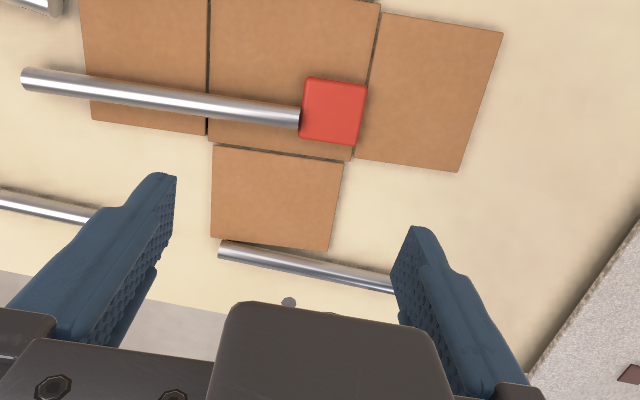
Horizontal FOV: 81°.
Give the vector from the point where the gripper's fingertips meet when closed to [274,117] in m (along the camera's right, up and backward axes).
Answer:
(-0.022, 0.074, -0.124)

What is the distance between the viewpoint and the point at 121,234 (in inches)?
4.20

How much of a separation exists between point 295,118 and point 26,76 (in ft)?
0.634

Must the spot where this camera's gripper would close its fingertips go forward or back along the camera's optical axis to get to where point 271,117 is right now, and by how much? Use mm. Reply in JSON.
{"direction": "forward", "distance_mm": 124}

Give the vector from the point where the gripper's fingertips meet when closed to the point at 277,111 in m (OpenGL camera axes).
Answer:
(-0.020, 0.078, -0.124)

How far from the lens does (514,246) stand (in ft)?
1.173

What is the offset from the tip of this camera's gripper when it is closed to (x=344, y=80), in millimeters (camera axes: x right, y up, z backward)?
(30, 104, -132)

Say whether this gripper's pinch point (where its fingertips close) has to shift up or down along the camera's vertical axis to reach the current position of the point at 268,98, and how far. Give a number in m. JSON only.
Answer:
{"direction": "up", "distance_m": 0.091}

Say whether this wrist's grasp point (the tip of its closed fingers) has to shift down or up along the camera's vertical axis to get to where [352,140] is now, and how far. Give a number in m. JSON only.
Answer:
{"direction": "up", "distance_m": 0.059}

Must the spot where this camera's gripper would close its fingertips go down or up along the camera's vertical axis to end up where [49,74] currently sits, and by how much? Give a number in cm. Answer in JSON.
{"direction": "up", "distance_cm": 10.2}

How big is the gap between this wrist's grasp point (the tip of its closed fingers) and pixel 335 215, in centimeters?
18.8

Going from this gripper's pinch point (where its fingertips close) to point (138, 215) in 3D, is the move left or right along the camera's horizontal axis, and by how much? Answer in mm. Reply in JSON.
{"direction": "left", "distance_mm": 44}

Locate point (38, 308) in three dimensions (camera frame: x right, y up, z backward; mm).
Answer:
(-59, -23, -79)

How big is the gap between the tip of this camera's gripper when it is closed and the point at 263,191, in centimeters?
17.5

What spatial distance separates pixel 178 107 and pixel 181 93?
0.010 m

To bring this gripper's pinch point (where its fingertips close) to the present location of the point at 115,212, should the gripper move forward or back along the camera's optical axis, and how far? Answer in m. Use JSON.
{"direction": "back", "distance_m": 0.044}

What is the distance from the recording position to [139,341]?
1423mm

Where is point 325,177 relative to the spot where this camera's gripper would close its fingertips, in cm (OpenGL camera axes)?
(1.6, 3.1, -16.4)

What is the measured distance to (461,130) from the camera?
0.303 m
